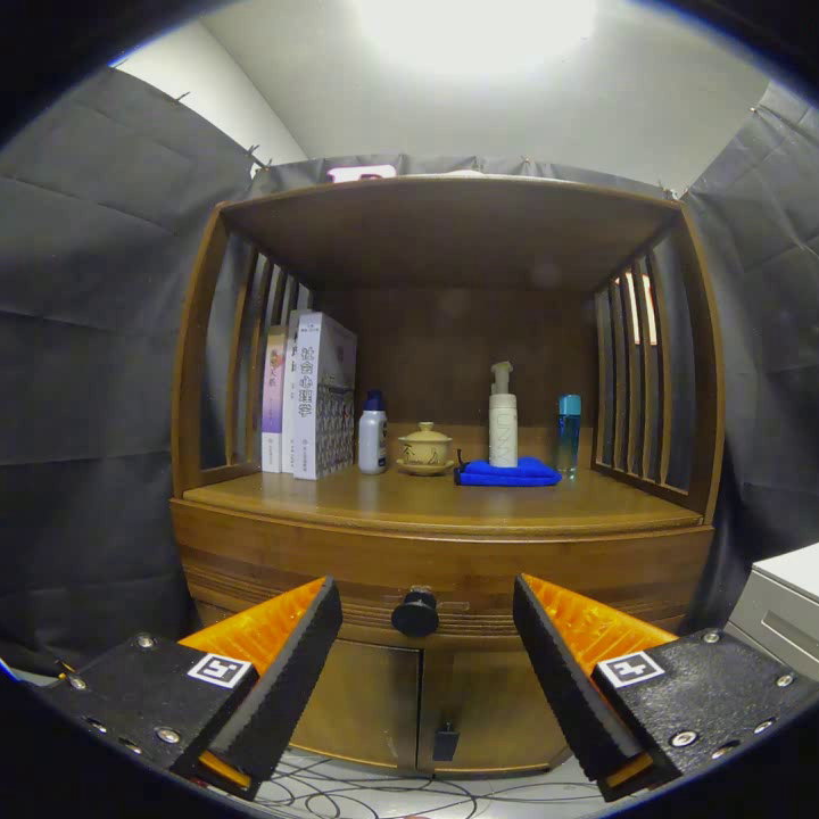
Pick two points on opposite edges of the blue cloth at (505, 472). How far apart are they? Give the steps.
Real size ≈ 13.3 cm
Opposite edges: (458, 472), (556, 472)
Size in pixels = 556 − 458 = 98 px
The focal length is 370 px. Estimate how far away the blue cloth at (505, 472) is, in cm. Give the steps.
Distance = focal length × real size ÷ size in pixels = 370 × 13.3 ÷ 98 = 50.2 cm
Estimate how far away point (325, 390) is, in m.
0.52
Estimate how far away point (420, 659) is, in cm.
28.6
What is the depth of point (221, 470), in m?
0.41
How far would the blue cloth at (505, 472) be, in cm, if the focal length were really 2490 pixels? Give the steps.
Distance = focal length × real size ÷ size in pixels = 2490 × 13.3 ÷ 98 = 337.9 cm
